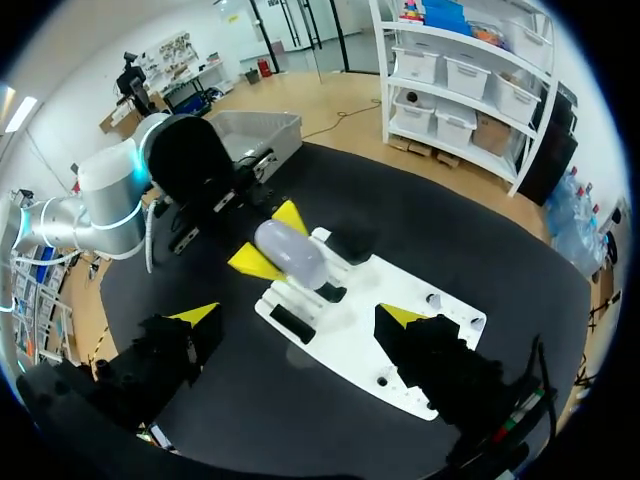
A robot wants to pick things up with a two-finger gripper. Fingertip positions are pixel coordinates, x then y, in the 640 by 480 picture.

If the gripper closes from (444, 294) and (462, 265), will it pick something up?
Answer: No

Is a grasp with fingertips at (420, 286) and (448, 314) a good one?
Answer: Yes

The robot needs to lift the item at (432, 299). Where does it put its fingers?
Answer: [[425, 309], [441, 292]]

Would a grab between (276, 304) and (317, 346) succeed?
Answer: Yes

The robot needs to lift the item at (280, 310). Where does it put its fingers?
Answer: [[285, 337], [305, 312]]

